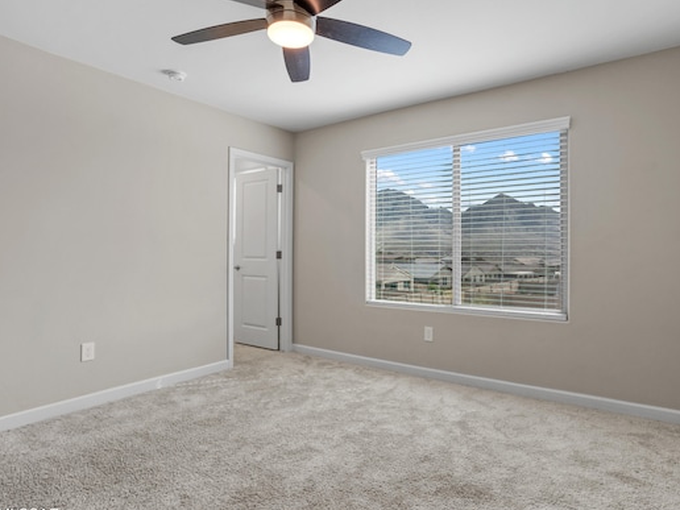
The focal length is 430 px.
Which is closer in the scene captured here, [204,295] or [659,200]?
[659,200]

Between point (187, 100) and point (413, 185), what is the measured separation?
2.15 meters

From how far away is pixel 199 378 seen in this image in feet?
12.9

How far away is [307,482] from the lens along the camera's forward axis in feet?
6.90

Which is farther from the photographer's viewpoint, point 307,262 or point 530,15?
point 307,262

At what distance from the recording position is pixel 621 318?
290 cm

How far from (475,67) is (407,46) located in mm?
1122

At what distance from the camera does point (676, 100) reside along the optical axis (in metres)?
2.70

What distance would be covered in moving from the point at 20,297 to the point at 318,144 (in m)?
2.96

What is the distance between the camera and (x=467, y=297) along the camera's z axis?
3723mm

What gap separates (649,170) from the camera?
279cm

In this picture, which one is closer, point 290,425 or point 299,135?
point 290,425

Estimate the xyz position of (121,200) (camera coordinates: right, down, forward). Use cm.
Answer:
(-168, -42, 349)

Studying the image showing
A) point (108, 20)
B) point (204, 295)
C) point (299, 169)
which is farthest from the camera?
point (299, 169)

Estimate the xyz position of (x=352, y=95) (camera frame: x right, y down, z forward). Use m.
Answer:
(0.11, -1.37, 3.75)

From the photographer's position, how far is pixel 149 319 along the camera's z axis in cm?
366

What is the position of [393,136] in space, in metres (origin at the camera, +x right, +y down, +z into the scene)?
(0.52, -1.14, 4.15)

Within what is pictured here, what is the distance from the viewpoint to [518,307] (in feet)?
11.2

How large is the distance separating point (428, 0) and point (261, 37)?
106 centimetres

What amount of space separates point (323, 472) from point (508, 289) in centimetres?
209

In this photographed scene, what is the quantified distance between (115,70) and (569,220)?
357 centimetres

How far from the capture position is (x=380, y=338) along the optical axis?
13.9 feet

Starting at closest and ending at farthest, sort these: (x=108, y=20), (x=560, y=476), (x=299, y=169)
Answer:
(x=560, y=476) → (x=108, y=20) → (x=299, y=169)
